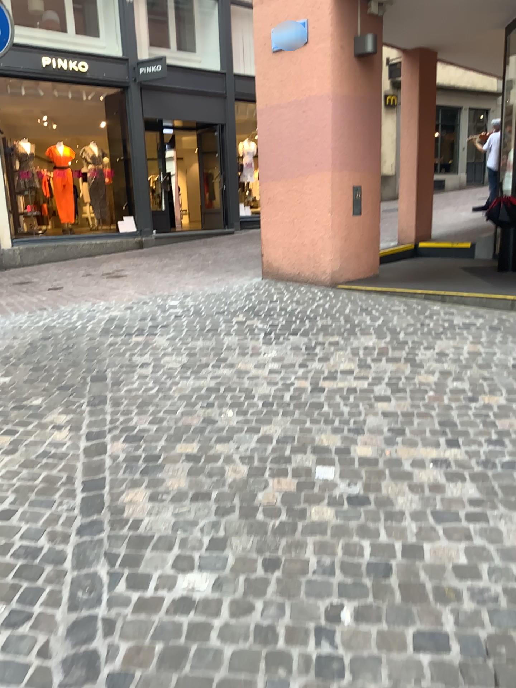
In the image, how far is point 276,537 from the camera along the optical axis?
219 centimetres

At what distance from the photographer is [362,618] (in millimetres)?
1795

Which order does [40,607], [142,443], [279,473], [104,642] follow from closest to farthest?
[104,642] → [40,607] → [279,473] → [142,443]

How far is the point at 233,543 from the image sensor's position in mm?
2180

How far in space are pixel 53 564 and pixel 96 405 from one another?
1361 millimetres

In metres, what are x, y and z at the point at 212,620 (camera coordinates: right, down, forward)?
(-0.14, 0.91, 1.82)

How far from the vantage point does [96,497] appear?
8.25 ft

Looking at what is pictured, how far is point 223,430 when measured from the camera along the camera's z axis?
3.03 metres

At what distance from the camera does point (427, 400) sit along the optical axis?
3.22 m

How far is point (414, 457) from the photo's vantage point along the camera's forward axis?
266 cm

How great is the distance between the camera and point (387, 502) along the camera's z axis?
2.35 metres

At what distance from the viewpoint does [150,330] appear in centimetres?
472

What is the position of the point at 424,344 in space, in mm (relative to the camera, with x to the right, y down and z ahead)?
(1205, 54, 4082)

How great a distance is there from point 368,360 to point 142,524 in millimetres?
2046

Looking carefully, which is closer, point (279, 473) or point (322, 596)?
point (322, 596)

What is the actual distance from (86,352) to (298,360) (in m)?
1.63

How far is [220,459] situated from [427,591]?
46.0 inches

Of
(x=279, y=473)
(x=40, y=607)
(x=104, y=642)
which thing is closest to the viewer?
(x=104, y=642)

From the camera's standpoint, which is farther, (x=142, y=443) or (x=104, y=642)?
(x=142, y=443)

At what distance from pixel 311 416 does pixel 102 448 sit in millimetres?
1120

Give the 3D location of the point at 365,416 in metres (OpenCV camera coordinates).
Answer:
(0.59, 0.43, 3.08)

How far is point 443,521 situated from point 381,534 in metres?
0.26
